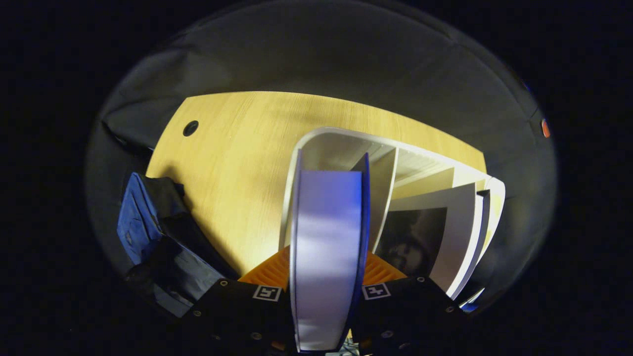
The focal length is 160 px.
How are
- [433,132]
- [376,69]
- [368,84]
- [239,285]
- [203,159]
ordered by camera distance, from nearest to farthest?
[239,285] < [376,69] < [368,84] < [203,159] < [433,132]

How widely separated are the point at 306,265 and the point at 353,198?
0.053 m

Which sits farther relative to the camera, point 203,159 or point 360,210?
point 203,159

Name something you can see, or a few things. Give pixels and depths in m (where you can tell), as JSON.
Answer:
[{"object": "bag", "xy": [136, 222]}, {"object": "white bookshelf", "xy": [346, 143], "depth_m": 0.143}, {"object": "blue-covered book", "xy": [326, 222], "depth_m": 0.088}]

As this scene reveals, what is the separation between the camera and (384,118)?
0.342m

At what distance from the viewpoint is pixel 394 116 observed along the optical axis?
345mm

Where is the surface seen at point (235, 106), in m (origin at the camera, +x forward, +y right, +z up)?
(0.324, -0.210, 0.219)

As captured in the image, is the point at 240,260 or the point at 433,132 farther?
the point at 433,132

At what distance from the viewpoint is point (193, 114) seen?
311 mm

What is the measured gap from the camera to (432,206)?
0.104 m

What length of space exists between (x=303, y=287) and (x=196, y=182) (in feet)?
1.090

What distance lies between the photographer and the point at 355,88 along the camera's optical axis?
0.870 feet

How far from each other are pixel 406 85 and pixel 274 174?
0.314 m

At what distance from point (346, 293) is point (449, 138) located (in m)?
0.540

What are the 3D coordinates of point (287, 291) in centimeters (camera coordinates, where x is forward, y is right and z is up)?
(7.0, -1.8, -7.1)

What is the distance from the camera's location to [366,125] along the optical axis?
33.4 cm

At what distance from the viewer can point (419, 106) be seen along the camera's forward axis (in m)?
0.261

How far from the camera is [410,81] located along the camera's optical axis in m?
0.186
